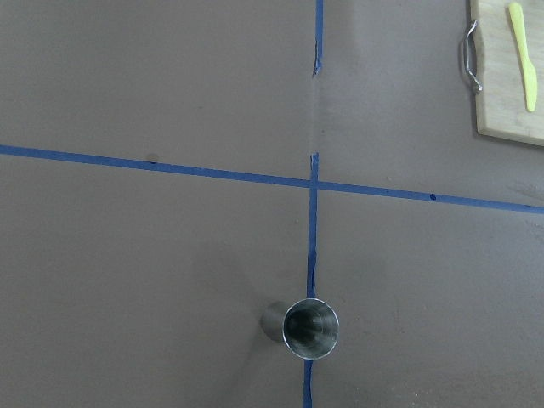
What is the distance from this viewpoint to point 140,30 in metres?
0.478

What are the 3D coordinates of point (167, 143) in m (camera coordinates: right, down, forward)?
(-0.119, -0.072, 0.451)

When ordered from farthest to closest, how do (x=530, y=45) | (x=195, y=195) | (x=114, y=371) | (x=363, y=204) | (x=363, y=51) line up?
(x=530, y=45)
(x=363, y=51)
(x=363, y=204)
(x=195, y=195)
(x=114, y=371)

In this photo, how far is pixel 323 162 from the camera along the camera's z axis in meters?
0.483

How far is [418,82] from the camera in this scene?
0.540 m

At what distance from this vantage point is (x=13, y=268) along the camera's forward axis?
39.0 centimetres

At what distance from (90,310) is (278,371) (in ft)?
0.659

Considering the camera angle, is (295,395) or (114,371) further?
(295,395)

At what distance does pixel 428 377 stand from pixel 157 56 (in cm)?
48.8

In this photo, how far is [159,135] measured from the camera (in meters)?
0.452

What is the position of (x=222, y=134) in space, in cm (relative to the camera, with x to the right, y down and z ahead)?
(-5.9, -8.4, 46.7)

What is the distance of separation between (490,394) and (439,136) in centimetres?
32.0

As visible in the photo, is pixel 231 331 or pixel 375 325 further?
pixel 375 325

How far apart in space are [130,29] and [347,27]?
282 millimetres

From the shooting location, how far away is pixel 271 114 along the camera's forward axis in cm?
48.6

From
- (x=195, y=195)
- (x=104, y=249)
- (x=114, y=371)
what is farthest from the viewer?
(x=195, y=195)

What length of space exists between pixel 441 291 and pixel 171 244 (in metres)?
0.320

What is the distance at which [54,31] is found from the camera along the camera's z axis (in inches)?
18.01

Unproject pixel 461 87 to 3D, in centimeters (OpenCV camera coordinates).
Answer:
(26.5, -16.6, 55.2)

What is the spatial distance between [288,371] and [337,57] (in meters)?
0.394

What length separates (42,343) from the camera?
379 millimetres

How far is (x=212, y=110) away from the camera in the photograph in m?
0.472

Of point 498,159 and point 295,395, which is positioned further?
point 498,159
